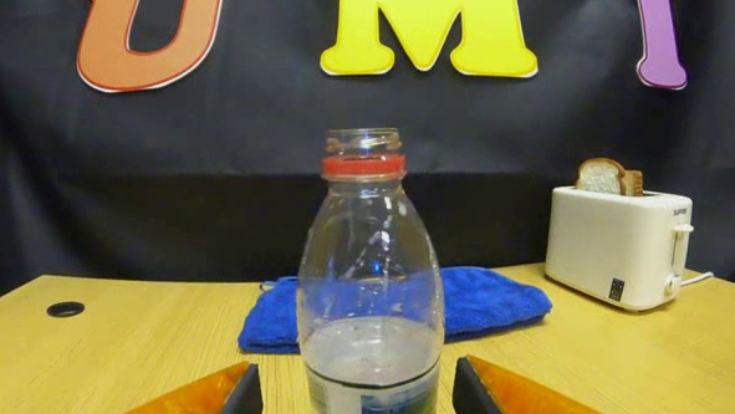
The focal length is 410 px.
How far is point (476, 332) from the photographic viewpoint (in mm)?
385

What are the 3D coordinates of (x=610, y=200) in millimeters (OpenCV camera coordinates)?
(314, -8, 441)

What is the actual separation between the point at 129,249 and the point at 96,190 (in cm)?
11.7

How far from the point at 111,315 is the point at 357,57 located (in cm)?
52.4

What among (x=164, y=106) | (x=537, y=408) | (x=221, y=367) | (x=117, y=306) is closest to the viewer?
(x=537, y=408)

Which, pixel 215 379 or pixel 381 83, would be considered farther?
pixel 381 83

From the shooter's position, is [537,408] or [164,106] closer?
[537,408]

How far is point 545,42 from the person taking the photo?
0.555 m

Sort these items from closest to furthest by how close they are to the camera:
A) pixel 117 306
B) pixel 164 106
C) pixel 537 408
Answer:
pixel 537 408 < pixel 117 306 < pixel 164 106

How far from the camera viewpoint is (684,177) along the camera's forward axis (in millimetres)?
577

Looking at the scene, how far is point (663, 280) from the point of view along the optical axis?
0.386 m

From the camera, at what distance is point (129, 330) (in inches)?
14.29

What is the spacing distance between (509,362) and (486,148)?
362mm

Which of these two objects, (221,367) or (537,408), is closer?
(537,408)

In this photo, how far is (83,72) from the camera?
47.7 cm

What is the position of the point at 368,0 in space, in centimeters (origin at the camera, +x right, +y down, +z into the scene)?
(0.3, -36.4, 53.5)

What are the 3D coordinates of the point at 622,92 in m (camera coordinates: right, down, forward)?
(0.445, -0.224, 0.556)

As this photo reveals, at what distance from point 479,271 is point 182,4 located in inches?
25.80

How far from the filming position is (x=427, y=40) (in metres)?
0.545

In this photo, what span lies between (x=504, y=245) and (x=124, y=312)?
1.867 feet

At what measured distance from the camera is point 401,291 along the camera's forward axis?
13.3cm

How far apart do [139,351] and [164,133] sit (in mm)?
352

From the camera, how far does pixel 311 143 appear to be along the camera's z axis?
545mm
